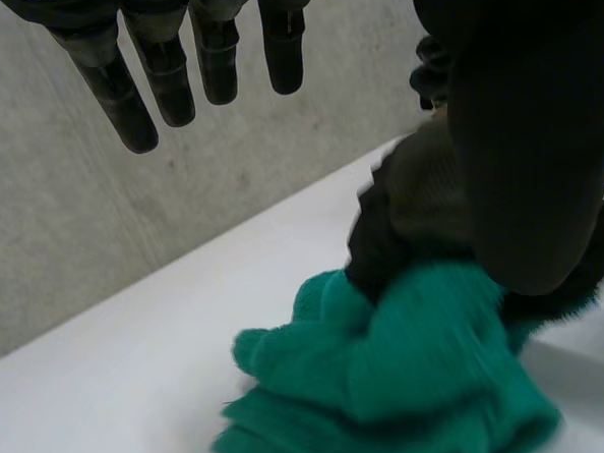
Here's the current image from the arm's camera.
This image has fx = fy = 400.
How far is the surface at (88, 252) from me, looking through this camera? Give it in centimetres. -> Maybe 61.4 cm.
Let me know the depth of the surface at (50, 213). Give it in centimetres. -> Roughly 57.9 cm from the viewpoint.
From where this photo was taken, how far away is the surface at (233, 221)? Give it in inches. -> 29.6 in.
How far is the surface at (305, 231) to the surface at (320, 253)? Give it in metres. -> It comes to 0.098 m.
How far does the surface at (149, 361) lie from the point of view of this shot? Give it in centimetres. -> The surface at (149, 361) sits about 40.2 cm away.
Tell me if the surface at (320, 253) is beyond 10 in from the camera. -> Yes.
